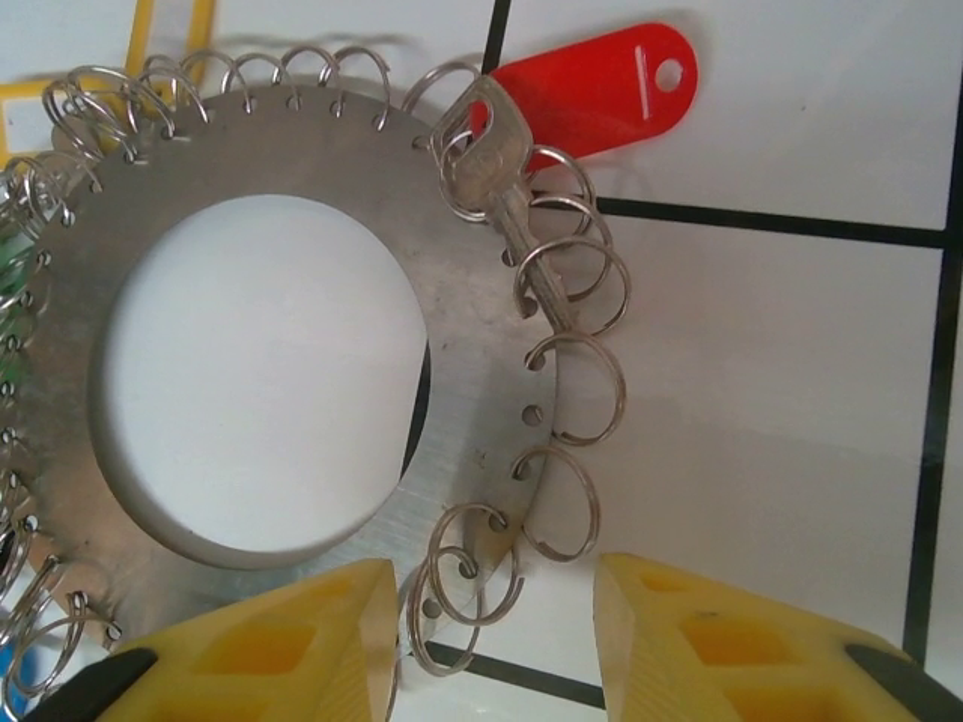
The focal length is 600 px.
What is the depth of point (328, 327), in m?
0.138
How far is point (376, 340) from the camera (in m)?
0.135
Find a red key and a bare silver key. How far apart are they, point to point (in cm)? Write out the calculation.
Red key: at (610, 91), depth ≈ 12.4 cm
Bare silver key: at (483, 179), depth ≈ 13.1 cm
Offset in the image plane ≈ 3.1 cm
Depth offset = 13.1 - 12.4 = 0.7 cm
Total distance = √(offset in the image plane² + depth offset²) = √(3.1² + 0.7²) = 3.2 cm
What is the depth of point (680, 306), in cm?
12.3
